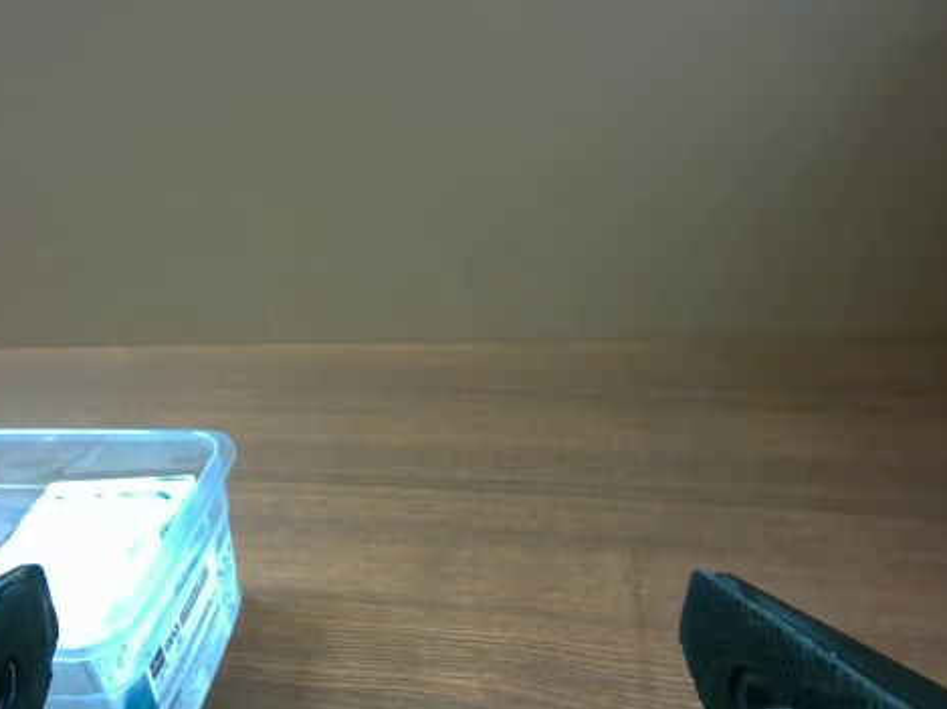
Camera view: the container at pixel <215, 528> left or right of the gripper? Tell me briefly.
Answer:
Hmm, left.
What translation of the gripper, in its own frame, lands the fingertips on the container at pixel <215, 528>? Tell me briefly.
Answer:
It's 0.078 m left, 0.122 m down and 0.166 m forward.
